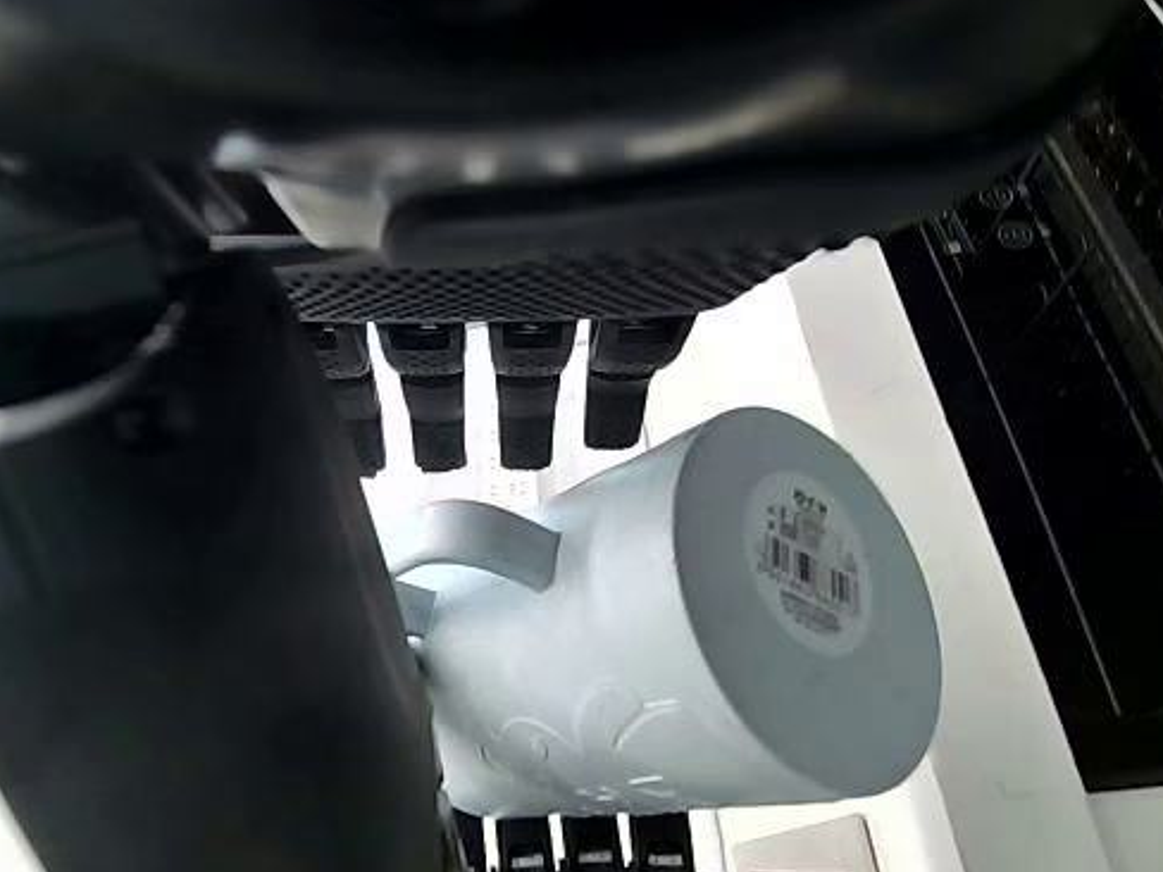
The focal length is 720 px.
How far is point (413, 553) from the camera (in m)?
0.136
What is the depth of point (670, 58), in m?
0.043
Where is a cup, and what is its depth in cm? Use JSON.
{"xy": [737, 618], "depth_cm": 11.9}
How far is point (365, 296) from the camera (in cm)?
7.6
